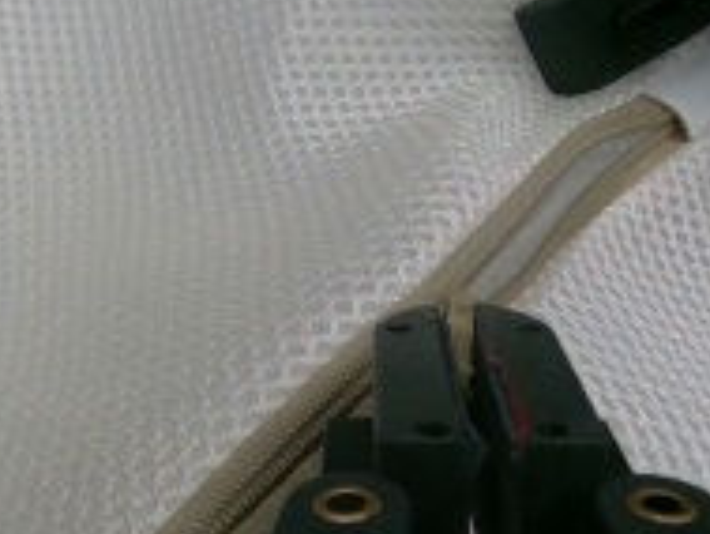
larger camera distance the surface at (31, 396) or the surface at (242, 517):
The surface at (31, 396).
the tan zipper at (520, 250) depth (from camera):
167 mm.
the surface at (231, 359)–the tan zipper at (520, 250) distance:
64 mm.
